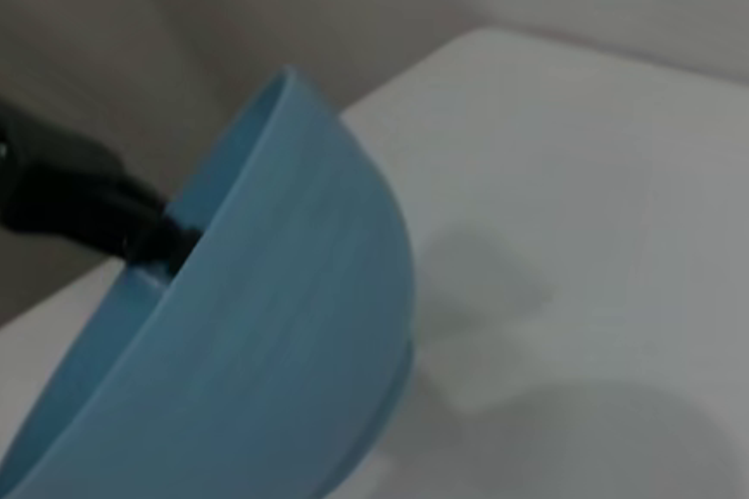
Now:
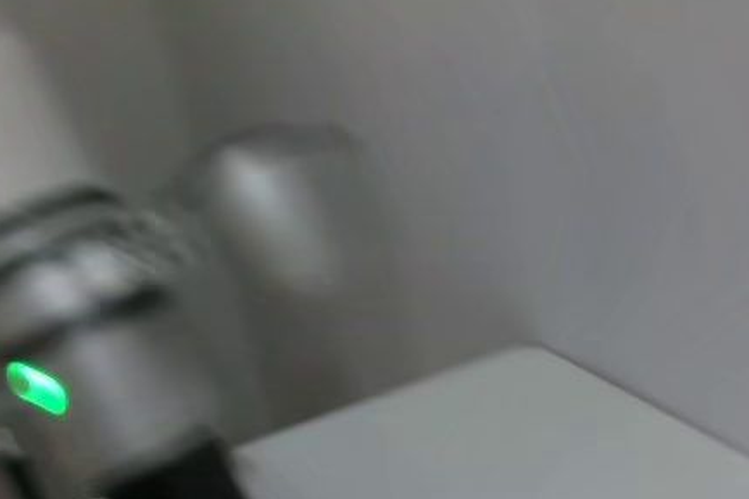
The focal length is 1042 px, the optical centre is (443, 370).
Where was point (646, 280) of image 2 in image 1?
out of view
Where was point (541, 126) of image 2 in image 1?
out of view
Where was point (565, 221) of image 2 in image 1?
out of view
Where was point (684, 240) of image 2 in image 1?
out of view
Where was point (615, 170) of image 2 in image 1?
out of view
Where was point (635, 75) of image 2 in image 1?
out of view
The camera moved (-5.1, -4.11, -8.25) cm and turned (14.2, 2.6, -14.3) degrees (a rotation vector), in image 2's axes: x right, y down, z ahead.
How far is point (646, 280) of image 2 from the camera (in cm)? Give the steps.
Match in image 1: out of view, so can't triangulate
Estimated depth ≈ 70.2 cm
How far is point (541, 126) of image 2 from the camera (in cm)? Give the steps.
Match in image 1: out of view, so can't triangulate
Estimated depth ≈ 74.3 cm
